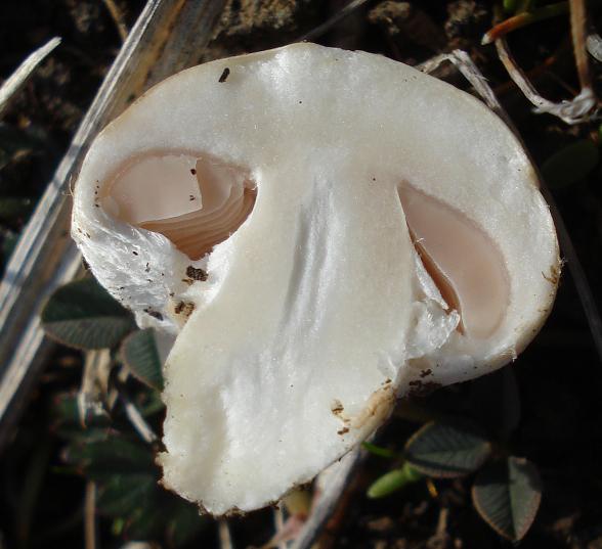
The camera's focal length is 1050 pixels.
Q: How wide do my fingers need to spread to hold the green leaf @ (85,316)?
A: 0.8 cm
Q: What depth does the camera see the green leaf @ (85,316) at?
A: 12.6 cm
